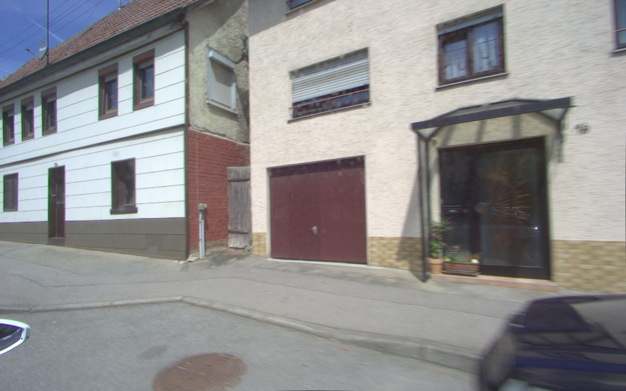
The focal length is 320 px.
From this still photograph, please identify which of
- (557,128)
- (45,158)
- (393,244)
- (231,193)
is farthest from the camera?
(45,158)

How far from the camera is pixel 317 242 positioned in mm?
6845

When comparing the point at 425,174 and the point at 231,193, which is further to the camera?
the point at 231,193

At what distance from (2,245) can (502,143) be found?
1377cm

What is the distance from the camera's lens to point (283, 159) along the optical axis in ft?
23.9

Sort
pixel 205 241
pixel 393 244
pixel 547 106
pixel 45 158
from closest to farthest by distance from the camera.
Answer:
pixel 547 106 < pixel 393 244 < pixel 205 241 < pixel 45 158

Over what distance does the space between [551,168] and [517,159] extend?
4.91 ft

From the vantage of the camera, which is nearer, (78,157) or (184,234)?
(184,234)

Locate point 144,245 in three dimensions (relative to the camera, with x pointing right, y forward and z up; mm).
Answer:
(-4052, 7670, -1007)

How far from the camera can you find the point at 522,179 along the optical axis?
497 cm

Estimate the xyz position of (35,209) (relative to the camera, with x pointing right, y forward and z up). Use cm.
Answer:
(-888, 1024, -24)

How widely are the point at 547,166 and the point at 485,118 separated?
142 cm

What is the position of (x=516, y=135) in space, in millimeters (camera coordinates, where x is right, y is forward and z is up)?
(3118, 4917, 981)

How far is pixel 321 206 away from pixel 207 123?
342cm

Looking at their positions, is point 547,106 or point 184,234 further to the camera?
point 184,234

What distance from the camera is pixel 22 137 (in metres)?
10.9

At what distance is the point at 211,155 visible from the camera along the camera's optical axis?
7736 mm

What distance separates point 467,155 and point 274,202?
165 inches

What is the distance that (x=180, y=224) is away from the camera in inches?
280

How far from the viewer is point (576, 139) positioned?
4563 millimetres

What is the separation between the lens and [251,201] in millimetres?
7742

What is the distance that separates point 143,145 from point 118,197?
1.69 meters

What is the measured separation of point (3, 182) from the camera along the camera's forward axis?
11.5m
